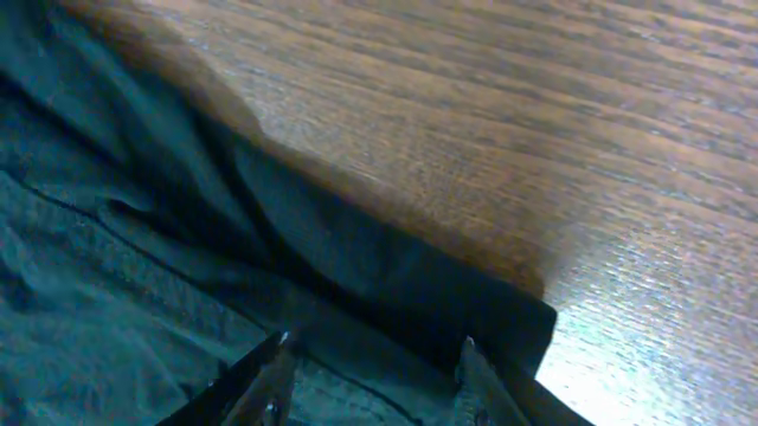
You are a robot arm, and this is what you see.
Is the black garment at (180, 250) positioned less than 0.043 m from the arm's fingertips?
No.
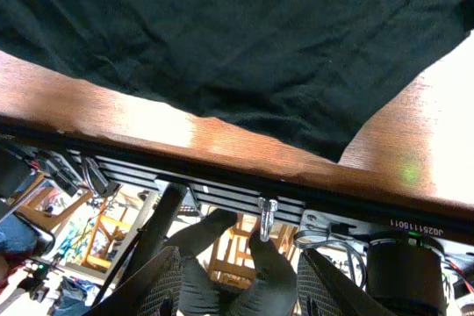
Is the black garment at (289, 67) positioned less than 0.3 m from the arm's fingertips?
Yes.
